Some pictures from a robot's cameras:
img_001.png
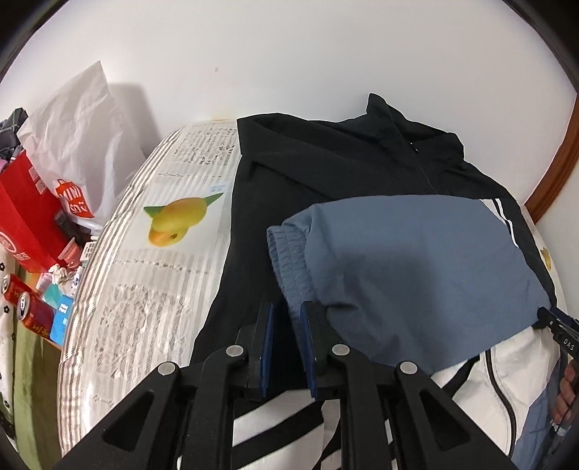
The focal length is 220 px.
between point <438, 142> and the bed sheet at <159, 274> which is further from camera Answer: point <438, 142>
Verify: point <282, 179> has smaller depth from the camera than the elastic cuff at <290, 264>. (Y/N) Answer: N
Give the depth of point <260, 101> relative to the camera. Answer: 28.1 cm
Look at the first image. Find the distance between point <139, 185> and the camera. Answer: 20.9 cm
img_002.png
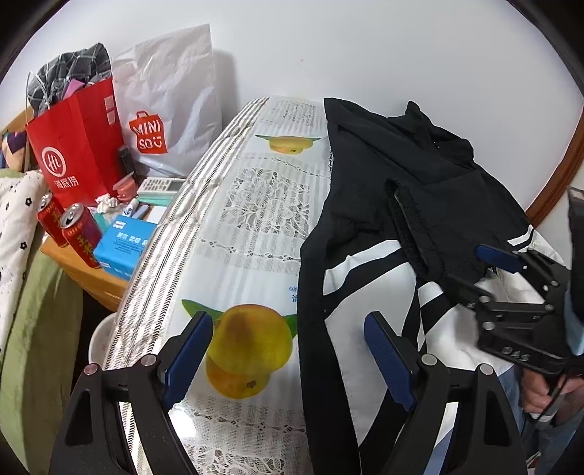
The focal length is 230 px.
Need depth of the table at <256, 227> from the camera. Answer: 17.9 cm
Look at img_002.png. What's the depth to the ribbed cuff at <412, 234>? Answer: 16.4 cm
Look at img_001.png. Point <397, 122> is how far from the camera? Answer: 27.3 cm
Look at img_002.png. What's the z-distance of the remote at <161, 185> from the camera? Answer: 38.5 cm
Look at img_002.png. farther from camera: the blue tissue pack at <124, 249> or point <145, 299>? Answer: the blue tissue pack at <124, 249>
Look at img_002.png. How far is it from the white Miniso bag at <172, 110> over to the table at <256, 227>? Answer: 31.5 cm
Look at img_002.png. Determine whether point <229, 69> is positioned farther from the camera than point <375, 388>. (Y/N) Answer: Y
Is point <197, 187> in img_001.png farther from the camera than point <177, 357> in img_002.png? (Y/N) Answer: Y
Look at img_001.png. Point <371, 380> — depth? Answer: 5.7 cm
